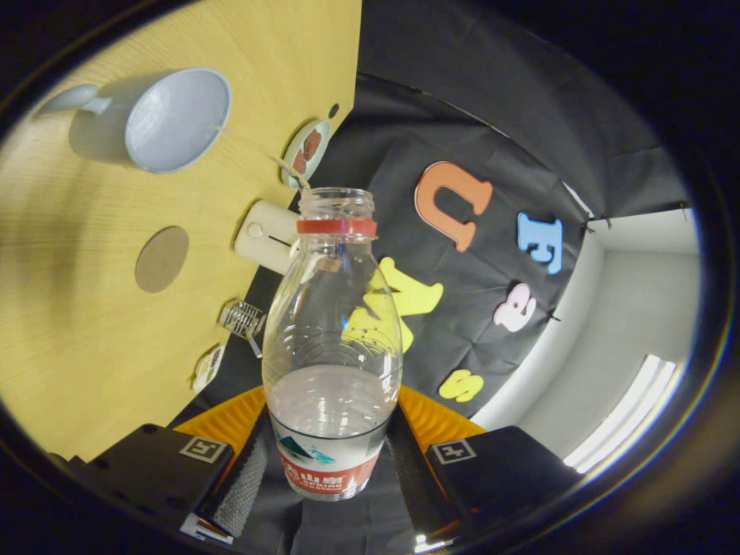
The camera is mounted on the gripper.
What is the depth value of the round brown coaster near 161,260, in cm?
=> Roughly 24.5cm
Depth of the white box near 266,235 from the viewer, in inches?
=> Roughly 16.8in
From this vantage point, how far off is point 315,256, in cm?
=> Roughly 9.4cm
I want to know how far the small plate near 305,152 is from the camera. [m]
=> Roughly 0.509m
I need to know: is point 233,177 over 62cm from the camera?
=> No
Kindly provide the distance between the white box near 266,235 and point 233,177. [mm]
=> Roughly 141mm
